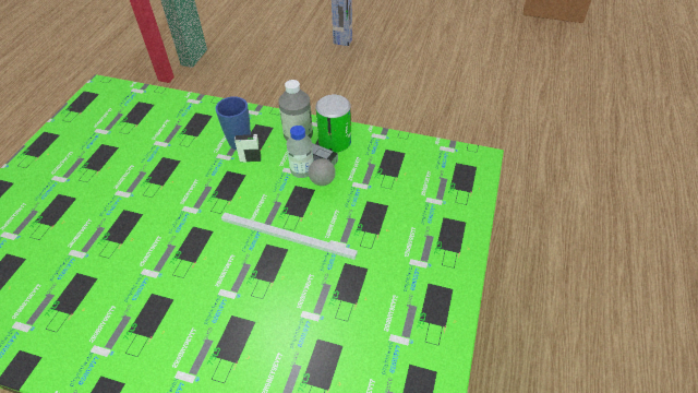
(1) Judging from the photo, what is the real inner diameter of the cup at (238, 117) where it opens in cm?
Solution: 6.0
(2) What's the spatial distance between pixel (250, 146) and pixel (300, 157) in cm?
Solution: 12.3
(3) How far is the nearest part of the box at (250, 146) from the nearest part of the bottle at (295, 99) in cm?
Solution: 7.1
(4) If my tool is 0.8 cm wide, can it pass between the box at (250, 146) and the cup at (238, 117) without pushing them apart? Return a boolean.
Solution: True
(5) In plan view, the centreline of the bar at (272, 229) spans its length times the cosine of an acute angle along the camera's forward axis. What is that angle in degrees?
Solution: 69
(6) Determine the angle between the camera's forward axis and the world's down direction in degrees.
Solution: 41
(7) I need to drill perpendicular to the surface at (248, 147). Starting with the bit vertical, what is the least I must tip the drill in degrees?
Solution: 90
